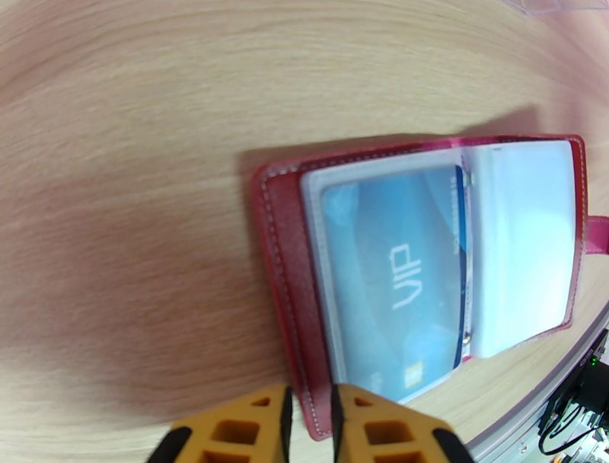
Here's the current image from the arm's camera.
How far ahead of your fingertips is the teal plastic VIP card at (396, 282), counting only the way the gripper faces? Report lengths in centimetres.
Around 2.2cm.
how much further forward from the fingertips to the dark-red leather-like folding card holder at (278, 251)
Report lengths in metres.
Around 0.020m.
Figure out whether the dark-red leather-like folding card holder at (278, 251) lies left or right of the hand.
Left.
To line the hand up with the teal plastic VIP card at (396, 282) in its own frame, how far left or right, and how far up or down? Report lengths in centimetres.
Right 2.6cm / up 2.7cm.
